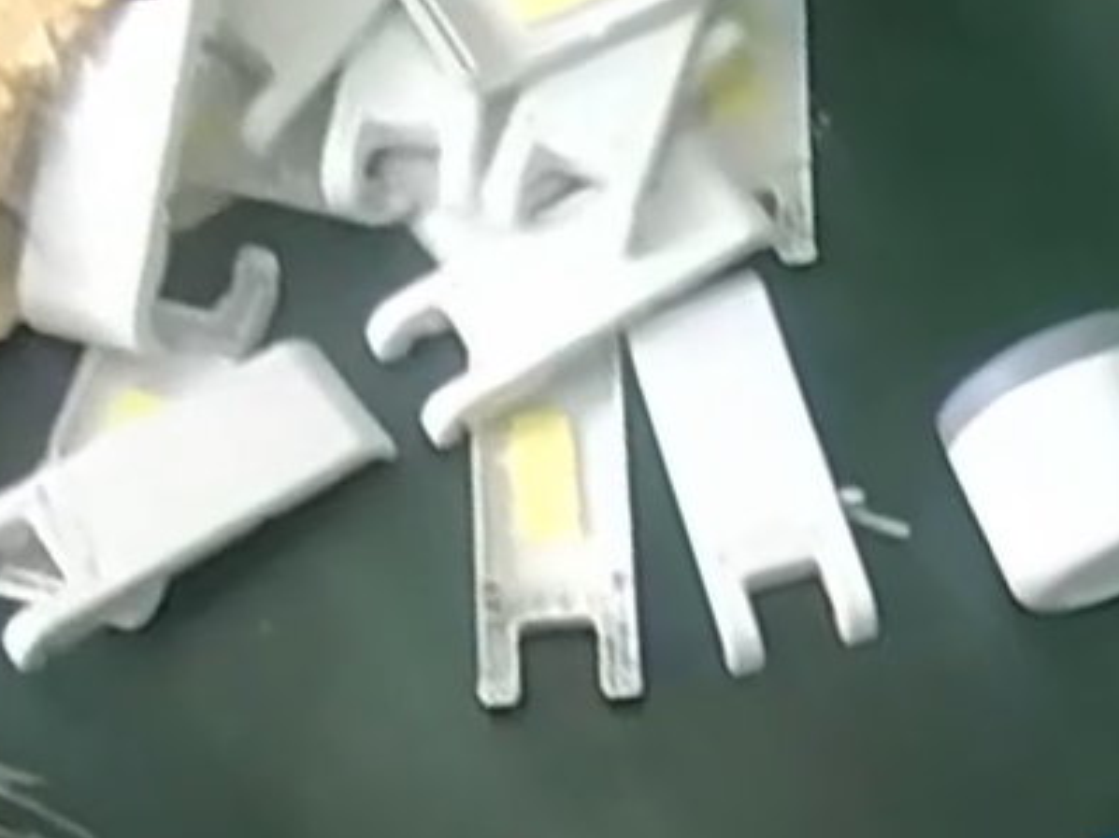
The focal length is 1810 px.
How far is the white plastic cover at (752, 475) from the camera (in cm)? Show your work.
Edge pixels: (734, 276), (850, 646)
Actual size ≈ 9.6 cm
Apparent size = √((850 - 734)² + (646 - 276)²) = 388 px
Distance = focal length × actual size / apparent size = 1810 × 9.6 / 388 = 44.8 cm
